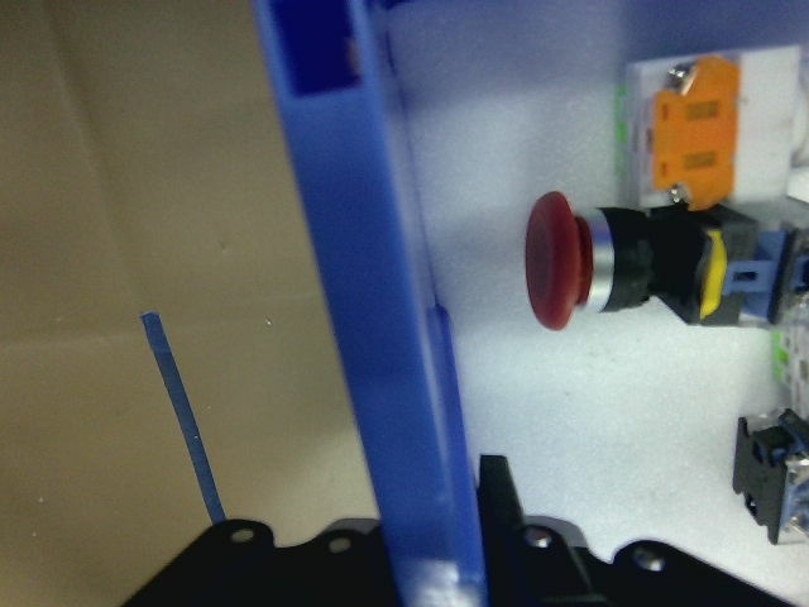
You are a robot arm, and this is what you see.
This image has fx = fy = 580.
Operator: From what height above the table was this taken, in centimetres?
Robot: roughly 27.4 cm
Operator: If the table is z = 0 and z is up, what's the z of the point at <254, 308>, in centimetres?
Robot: roughly 0.0 cm
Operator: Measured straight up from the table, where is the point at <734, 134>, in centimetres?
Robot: roughly 8.6 cm
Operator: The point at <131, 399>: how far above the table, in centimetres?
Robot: roughly 0.0 cm
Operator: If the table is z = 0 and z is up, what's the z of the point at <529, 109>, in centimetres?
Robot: roughly 5.7 cm
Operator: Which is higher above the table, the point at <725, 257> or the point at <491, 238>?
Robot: the point at <725, 257>
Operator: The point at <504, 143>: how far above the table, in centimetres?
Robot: roughly 5.6 cm
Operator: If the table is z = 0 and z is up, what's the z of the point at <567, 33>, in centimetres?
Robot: roughly 5.5 cm
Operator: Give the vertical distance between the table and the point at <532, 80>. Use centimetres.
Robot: roughly 5.6 cm
